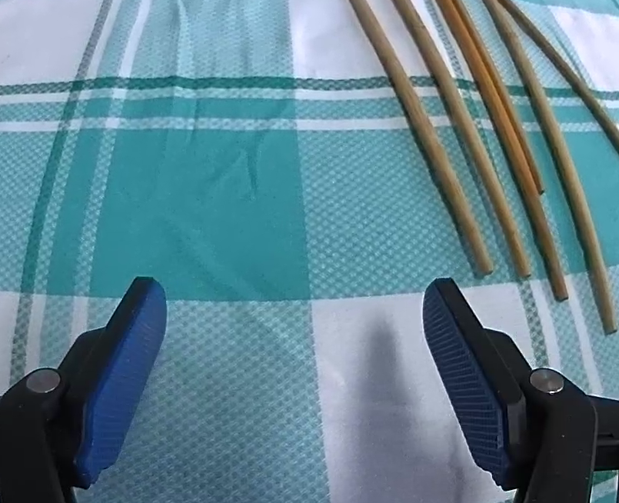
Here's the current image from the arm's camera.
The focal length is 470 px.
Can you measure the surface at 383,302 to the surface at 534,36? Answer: roughly 18.0 centimeters
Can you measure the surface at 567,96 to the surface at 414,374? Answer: roughly 16.4 centimeters
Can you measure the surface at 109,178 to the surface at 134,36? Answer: roughly 7.9 centimeters
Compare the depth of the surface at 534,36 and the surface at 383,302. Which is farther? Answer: the surface at 534,36
